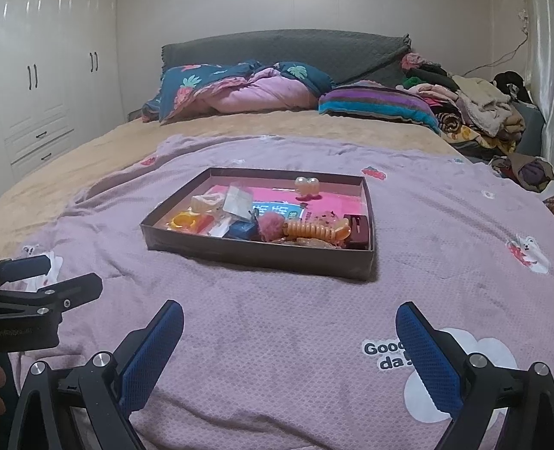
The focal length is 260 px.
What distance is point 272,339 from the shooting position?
8.86 inches

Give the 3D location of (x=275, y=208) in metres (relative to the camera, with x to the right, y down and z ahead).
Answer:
(-0.003, -0.026, 0.420)

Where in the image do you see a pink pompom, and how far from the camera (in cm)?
[271, 226], 32.0 cm

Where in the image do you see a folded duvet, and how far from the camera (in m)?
(249, 91), 1.290 m

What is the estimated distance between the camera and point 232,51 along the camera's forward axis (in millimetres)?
1866

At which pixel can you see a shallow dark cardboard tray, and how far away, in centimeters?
(258, 255), 29.6 centimeters

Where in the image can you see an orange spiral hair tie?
(313, 230)

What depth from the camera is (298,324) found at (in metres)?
0.238

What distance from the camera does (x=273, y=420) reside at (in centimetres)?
15.8

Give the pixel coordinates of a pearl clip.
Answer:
(307,186)

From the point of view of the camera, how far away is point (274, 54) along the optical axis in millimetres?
1828

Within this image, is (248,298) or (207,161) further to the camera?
(207,161)

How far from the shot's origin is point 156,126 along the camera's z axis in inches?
51.27

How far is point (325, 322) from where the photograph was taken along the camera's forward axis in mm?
239

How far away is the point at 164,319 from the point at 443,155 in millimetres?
882

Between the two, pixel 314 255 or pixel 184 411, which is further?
pixel 314 255

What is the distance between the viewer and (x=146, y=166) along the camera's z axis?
0.589 metres

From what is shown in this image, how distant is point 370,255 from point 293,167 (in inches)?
13.29

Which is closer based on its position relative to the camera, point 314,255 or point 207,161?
point 314,255

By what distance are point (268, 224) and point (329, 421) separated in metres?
0.227

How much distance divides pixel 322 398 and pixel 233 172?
16.73 inches

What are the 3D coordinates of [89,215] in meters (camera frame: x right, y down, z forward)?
(-0.378, -0.020, 0.433)
